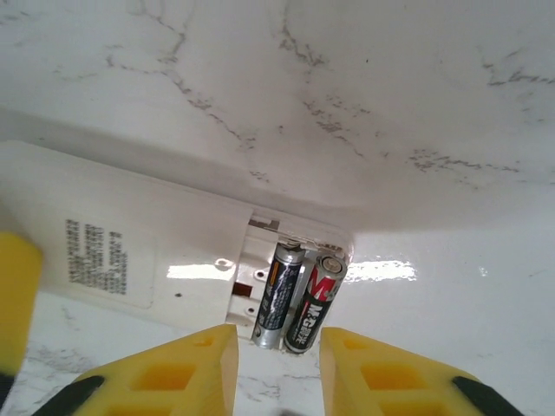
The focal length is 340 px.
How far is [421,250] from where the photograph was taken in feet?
0.373

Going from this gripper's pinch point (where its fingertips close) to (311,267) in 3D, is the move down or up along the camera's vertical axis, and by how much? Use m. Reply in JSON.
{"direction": "up", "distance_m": 0.018}

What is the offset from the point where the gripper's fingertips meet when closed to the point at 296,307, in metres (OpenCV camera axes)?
(0.006, -0.003, 0.025)

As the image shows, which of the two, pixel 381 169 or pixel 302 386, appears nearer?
pixel 381 169

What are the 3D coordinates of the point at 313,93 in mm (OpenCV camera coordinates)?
(11, -34, 100)

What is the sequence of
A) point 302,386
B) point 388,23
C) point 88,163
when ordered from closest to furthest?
point 388,23, point 88,163, point 302,386

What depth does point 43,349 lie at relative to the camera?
168mm

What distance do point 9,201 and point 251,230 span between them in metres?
0.082

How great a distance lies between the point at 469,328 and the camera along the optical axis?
0.123m

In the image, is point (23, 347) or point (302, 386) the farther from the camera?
point (302, 386)

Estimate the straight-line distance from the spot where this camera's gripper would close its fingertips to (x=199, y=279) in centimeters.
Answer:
3.5

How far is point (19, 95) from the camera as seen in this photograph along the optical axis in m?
0.115

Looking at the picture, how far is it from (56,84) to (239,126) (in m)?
0.063

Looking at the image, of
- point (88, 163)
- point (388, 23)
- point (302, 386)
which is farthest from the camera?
point (302, 386)

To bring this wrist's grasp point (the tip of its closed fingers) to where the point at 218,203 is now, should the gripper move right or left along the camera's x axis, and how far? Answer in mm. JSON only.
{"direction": "left", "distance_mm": 19}

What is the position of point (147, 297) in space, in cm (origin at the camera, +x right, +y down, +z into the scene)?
(-4.5, 3.0, 11.9)

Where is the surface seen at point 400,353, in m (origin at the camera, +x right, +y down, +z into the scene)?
(0.026, 0.030, 0.072)

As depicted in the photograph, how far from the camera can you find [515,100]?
0.092 meters

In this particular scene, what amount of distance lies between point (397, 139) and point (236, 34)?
56 millimetres

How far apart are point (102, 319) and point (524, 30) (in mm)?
182

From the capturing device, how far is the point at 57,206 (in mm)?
110

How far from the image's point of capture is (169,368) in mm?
71

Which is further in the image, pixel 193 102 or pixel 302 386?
pixel 302 386

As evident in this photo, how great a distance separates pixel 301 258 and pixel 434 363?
0.160 feet

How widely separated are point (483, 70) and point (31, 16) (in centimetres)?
13.3

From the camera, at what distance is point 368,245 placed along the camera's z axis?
116 mm

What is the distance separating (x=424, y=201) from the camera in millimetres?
107
